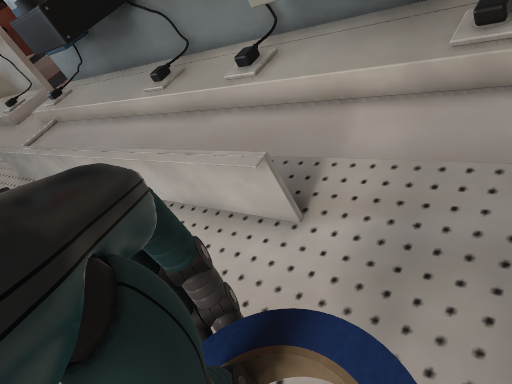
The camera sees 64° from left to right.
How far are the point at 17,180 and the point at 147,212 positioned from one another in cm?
108.8

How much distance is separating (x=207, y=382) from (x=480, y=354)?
0.788 feet

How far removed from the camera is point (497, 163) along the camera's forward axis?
0.388 meters

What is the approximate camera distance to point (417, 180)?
419 mm

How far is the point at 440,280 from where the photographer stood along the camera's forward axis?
0.329 metres

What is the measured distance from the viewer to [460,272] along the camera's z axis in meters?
0.326

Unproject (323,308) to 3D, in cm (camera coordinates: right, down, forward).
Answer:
(5.9, 10.2, 36.0)

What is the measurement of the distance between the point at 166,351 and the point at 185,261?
0.230 ft

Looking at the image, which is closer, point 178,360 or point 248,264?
point 178,360

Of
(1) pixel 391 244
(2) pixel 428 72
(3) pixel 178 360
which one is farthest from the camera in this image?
(2) pixel 428 72

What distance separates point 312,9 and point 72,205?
2.589 ft

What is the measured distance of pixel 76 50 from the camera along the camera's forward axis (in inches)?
53.43

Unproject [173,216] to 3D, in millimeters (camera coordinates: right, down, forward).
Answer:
(-31, 9, 153)

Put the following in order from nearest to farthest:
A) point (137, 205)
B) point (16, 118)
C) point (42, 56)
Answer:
1. point (137, 205)
2. point (16, 118)
3. point (42, 56)

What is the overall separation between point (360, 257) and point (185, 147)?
1.612ft

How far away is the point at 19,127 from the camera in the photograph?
163.1 centimetres

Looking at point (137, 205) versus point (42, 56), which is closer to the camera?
point (137, 205)

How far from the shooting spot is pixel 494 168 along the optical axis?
0.386 meters

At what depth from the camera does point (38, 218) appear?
0.252ft

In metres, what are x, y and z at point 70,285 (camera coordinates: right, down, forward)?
(-0.033, 0.017, 0.073)

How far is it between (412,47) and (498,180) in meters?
0.271

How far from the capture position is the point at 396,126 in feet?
1.768

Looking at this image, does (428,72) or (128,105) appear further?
(128,105)
